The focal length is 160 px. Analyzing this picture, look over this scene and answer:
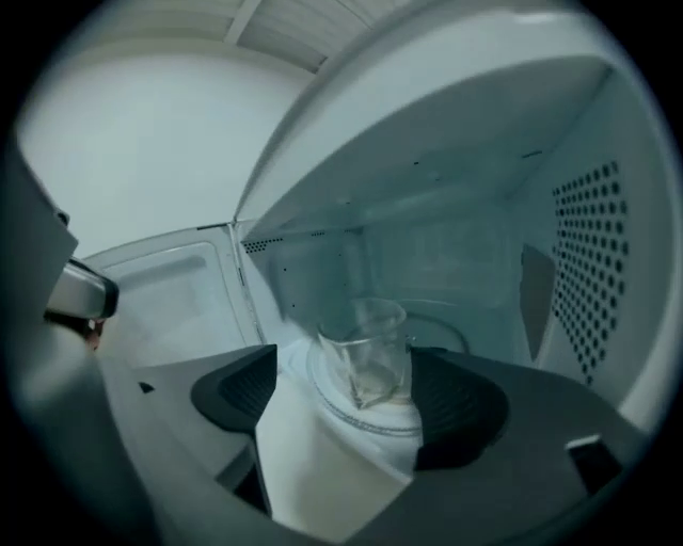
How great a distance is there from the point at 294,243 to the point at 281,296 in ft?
0.272

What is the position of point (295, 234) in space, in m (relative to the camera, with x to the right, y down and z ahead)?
(-0.072, -0.055, 0.236)

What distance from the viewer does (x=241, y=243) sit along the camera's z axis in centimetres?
18.5

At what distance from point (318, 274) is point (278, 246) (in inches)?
3.37

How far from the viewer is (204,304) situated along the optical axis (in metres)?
0.165

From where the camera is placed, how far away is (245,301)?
19.6 centimetres

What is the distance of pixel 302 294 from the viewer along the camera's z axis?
25.5 cm

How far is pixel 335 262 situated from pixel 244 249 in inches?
6.32

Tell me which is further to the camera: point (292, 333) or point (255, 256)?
point (292, 333)

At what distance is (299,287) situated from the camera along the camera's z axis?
25.0cm

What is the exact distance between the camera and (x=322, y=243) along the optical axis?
0.277m

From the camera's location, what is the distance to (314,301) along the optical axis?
272 millimetres

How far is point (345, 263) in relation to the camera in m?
0.319

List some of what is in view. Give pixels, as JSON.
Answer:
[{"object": "clear glass cup", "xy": [368, 353]}, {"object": "white turntable", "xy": [352, 421]}]

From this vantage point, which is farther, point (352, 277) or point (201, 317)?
point (352, 277)

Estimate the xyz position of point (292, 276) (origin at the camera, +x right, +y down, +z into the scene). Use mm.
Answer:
(-76, 10, 241)

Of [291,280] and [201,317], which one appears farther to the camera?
[291,280]

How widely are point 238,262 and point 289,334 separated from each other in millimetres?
132
